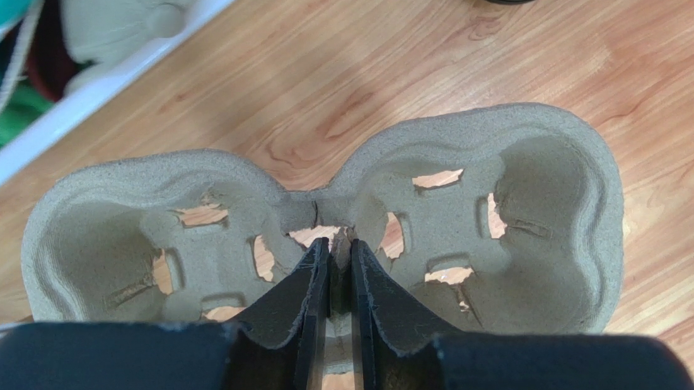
In camera coordinates, the spot at pixel (x=348, y=142) has a depth of 31.1cm.
The depth of the spot at pixel (x=504, y=184) is 17.0cm.
From the lens, the spot at pixel (x=476, y=173) is about 17.0cm away.
The camera sees the spot at pixel (x=125, y=73) at a depth of 19.7cm.
The picture puts the spot at pixel (x=408, y=91) at a depth of 30.3cm.
Looking at the spot at pixel (x=486, y=132) and the spot at pixel (x=307, y=292), what sits nearer the lens is the spot at pixel (x=307, y=292).
